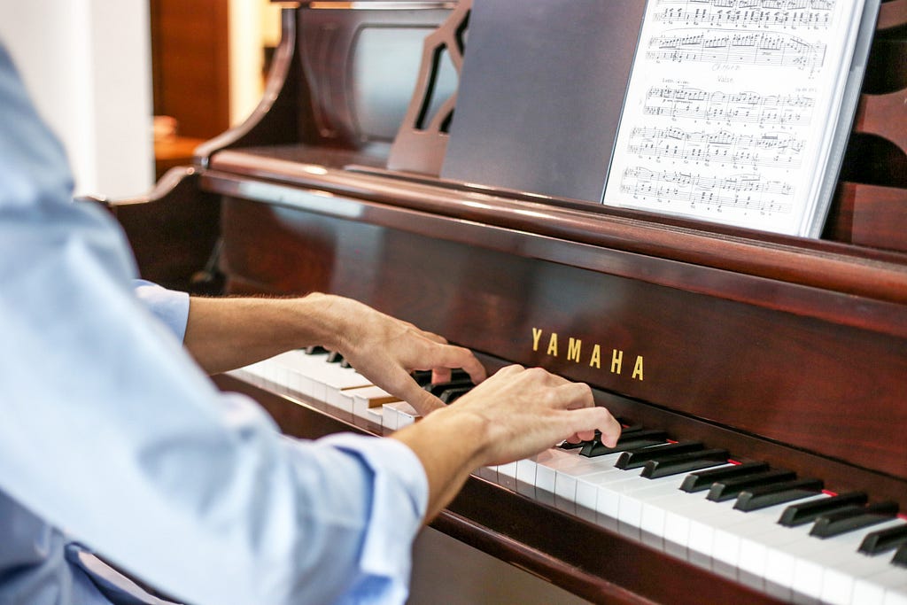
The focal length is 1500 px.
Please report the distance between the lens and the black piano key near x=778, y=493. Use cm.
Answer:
Around 115.2 cm.
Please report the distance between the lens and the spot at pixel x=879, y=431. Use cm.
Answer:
Around 116.5 cm.
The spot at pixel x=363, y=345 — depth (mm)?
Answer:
Around 1332 mm.
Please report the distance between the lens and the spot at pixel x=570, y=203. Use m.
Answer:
Around 1.364 m.
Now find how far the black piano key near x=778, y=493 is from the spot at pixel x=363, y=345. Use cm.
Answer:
Around 39.1 cm.
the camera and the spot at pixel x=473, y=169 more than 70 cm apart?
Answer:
Yes.
